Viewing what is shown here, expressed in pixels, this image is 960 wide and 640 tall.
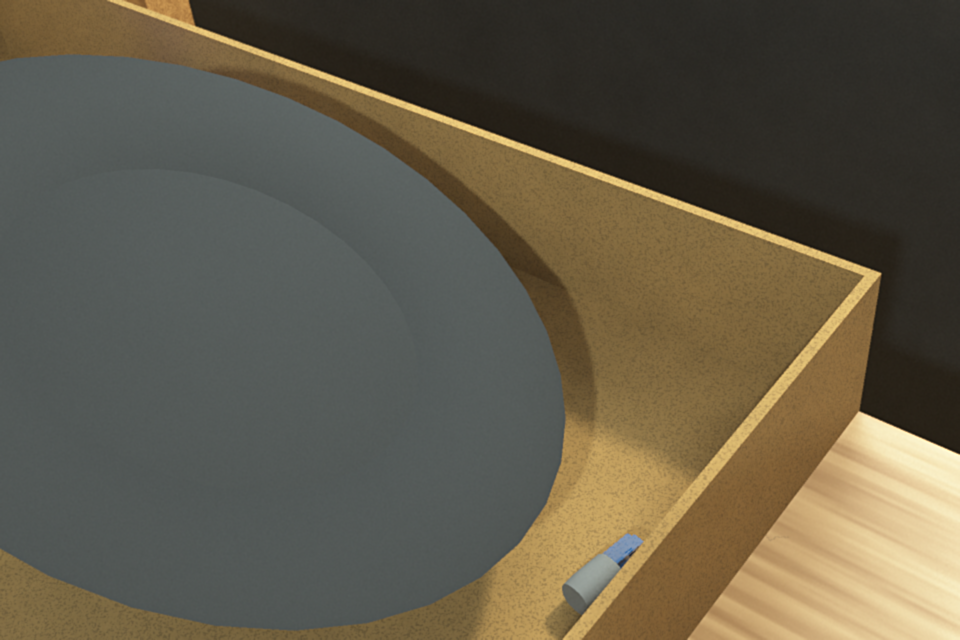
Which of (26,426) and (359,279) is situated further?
(359,279)

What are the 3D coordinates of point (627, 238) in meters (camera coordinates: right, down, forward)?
(0.065, -0.036, 0.553)

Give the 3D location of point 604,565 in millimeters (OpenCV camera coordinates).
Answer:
(46, 90, 460)

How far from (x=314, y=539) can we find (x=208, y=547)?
3.5 centimetres

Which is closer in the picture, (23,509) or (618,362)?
(23,509)

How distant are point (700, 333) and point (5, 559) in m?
0.31

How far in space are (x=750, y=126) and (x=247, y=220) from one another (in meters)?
0.51

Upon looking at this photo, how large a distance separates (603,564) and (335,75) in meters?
0.81

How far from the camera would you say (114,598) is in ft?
1.12

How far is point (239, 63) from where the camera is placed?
0.67m

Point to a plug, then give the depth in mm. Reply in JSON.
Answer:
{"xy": [598, 573], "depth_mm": 458}

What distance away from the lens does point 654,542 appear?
39.4 centimetres

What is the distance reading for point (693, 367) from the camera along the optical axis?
554mm

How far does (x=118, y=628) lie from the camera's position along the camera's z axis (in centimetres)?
47.5

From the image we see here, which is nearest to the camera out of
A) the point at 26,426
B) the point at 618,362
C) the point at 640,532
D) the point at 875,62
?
the point at 26,426

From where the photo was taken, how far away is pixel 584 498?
0.50 metres

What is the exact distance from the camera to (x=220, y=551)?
371 mm

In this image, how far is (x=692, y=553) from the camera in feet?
1.39
